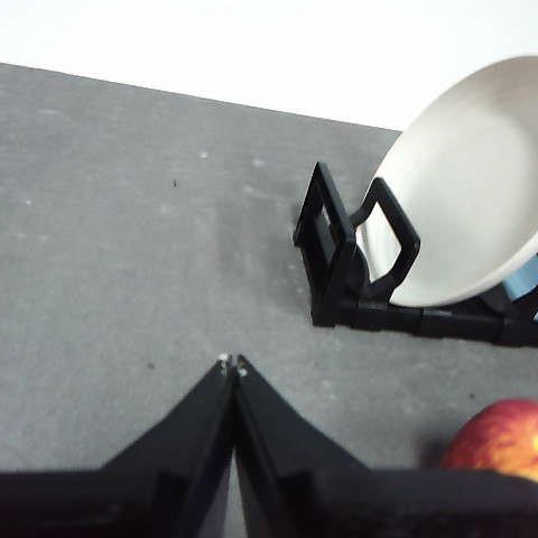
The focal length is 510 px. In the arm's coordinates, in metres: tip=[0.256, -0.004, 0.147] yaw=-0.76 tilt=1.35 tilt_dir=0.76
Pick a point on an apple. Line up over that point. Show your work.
Apple: at (521, 437)
Spot straight below the gripper: below the picture
Error right in the picture ≈ 0.148 m
Error up in the picture ≈ 0.055 m
Picture right, in the arm's axes = (cos(yaw), sin(yaw)) = (cos(-0.76), sin(-0.76)) = (0.725, -0.689)
Picture up, in the arm's axes = (-sin(yaw), cos(yaw)) = (0.689, 0.725)
Move = error right · picture right + error up · picture up = 0.148 · (0.725, -0.689) + 0.055 · (0.689, 0.725) = (0.145, -0.062) m
Target = tip + move = (0.256, -0.004) + (0.145, -0.062) = (0.401, -0.066) m
Length of the move = √(0.145² + (-0.062)²) = 0.158 m
Lined up before moving (within 0.02 m)? 0.158 ≥ 0.02, so no
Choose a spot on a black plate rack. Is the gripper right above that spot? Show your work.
Black plate rack: at (344, 297)
Spot straight below the gripper: below the picture
Error right in the picture ≈ 0.109 m
Error up in the picture ≈ 0.214 m
Picture right, in the arm's axes = (cos(yaw), sin(yaw)) = (cos(-0.76), sin(-0.76)) = (0.725, -0.689)
Picture up, in the arm's axes = (-sin(yaw), cos(yaw)) = (0.689, 0.725)
Move = error right · picture right + error up · picture up = 0.109 · (0.725, -0.689) + 0.214 · (0.689, 0.725) = (0.226, 0.080) m
Target = tip + move = (0.256, -0.004) + (0.226, 0.080) = (0.482, 0.076) m
Length of the move = √(0.226² + 0.080²) = 0.240 m
Lined up (within 0.02 m)? 0.240 ≥ 0.02, so no
